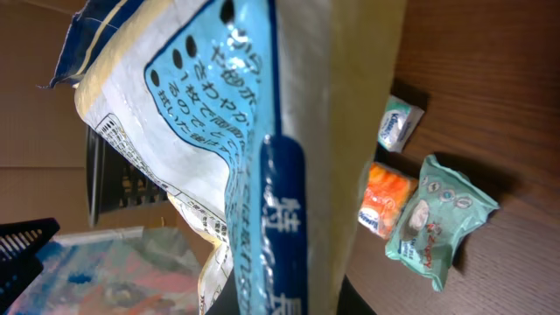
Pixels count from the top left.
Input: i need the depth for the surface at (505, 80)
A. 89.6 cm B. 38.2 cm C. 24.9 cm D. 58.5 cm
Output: C. 24.9 cm
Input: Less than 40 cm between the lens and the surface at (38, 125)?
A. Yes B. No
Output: B. No
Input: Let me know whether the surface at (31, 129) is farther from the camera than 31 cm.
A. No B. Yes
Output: B. Yes
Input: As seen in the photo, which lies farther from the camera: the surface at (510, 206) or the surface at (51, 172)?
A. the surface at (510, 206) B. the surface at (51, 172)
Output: B. the surface at (51, 172)
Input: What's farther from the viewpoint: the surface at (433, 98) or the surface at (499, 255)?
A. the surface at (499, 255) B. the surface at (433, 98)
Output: B. the surface at (433, 98)
